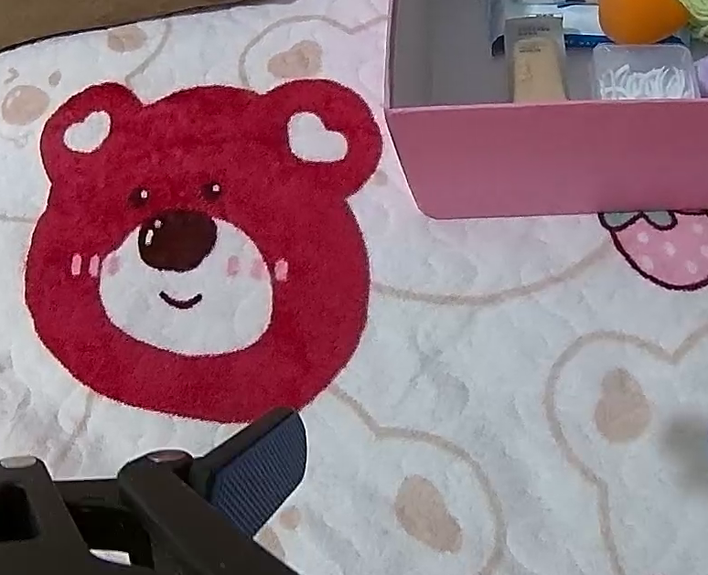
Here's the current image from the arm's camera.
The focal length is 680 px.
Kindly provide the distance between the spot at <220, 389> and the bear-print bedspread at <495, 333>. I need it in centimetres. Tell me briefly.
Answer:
The distance separating the spot at <220, 389> and the bear-print bedspread at <495, 333> is roughly 14.5 cm.
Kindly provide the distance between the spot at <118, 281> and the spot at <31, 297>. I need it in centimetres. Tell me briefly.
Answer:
The distance separating the spot at <118, 281> and the spot at <31, 297> is roughly 6.4 cm.
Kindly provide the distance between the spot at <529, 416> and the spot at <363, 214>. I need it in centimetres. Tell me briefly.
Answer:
The distance separating the spot at <529, 416> and the spot at <363, 214> is roughly 14.1 cm.
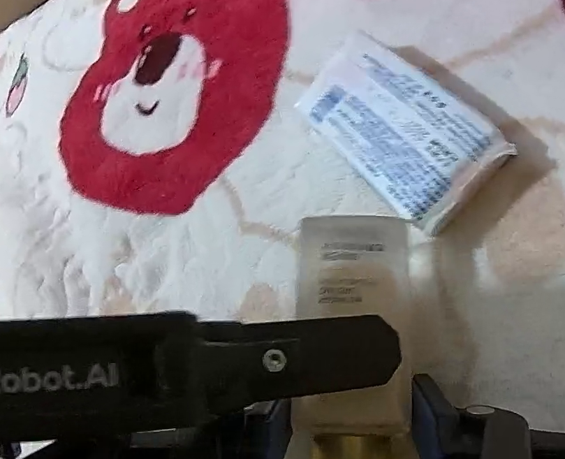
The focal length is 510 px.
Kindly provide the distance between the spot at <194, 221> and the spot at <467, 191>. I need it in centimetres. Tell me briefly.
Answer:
The distance separating the spot at <194, 221> and the spot at <467, 191> is roughly 13.0 cm.
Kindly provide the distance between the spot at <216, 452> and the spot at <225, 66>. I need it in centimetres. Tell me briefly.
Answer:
The distance separating the spot at <216, 452> and the spot at <225, 66> is roughly 22.5 cm.
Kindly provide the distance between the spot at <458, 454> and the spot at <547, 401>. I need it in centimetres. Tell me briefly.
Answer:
The distance separating the spot at <458, 454> and the spot at <547, 401> is roughly 5.0 cm.
